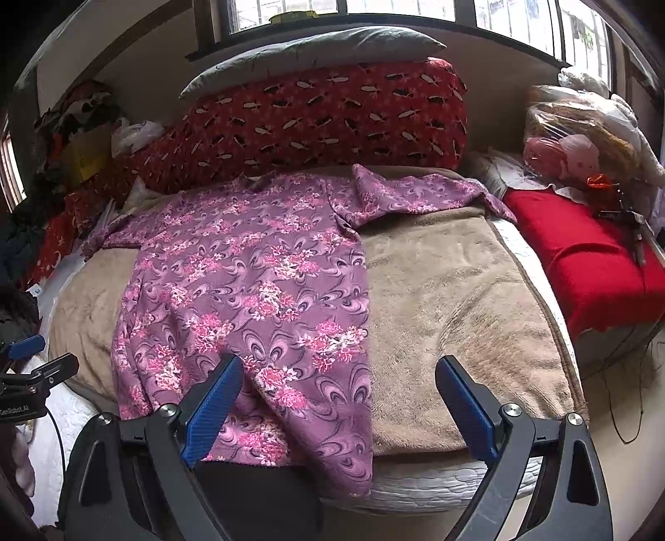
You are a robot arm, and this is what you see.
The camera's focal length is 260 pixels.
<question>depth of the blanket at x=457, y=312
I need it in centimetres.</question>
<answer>approximately 25.8 cm</answer>
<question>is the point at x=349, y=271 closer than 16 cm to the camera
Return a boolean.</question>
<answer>false</answer>
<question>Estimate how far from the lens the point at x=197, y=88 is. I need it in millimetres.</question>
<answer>approximately 444 mm</answer>
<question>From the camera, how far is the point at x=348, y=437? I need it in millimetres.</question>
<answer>approximately 190 mm</answer>
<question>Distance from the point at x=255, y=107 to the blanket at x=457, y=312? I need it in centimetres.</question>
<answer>approximately 64.2 cm</answer>
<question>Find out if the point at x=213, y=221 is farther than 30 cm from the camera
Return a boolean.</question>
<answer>true</answer>
